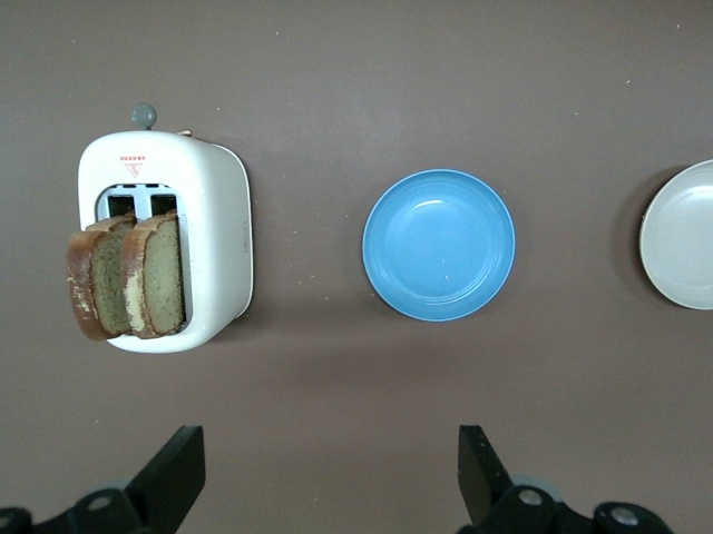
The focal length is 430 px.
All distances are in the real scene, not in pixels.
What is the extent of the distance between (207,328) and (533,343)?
0.434 meters

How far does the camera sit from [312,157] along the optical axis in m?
0.564

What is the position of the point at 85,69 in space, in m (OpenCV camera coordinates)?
(-0.350, -0.258, 0.545)

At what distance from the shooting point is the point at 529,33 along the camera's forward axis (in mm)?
541

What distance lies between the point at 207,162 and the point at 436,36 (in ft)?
1.086

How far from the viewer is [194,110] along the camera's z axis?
21.78 inches

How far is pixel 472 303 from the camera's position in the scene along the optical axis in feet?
1.899

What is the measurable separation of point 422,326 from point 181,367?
1.137 feet

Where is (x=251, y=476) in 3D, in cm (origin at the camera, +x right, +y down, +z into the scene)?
(-16.2, 30.5, 63.8)

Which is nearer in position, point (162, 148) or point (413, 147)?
point (162, 148)

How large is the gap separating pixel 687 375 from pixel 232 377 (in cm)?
65.3

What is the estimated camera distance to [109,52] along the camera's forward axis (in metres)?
0.542

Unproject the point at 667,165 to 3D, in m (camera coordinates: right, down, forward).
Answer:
(0.408, -0.142, 0.567)

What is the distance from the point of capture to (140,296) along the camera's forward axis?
13.99 inches

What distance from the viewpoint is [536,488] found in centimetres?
10.7

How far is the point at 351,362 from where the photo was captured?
2.000ft

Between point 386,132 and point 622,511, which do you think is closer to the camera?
point 622,511

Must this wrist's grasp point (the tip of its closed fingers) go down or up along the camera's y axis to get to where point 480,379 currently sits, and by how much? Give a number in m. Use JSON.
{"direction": "down", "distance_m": 0.092}

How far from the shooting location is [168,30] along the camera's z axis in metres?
0.538

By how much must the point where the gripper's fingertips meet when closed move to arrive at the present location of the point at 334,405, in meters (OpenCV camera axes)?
(-0.026, 0.130, 0.456)

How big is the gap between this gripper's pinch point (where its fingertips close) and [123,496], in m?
0.075

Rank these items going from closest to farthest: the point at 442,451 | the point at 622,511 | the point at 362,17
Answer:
the point at 622,511
the point at 362,17
the point at 442,451

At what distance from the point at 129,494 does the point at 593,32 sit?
0.664m

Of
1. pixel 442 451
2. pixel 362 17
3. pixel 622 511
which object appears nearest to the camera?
pixel 622 511

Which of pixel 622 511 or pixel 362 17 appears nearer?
pixel 622 511

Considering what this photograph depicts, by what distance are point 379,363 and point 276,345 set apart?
0.146 metres

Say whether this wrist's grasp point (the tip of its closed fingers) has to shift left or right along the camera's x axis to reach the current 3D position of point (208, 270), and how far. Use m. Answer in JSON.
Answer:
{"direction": "left", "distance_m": 0.140}
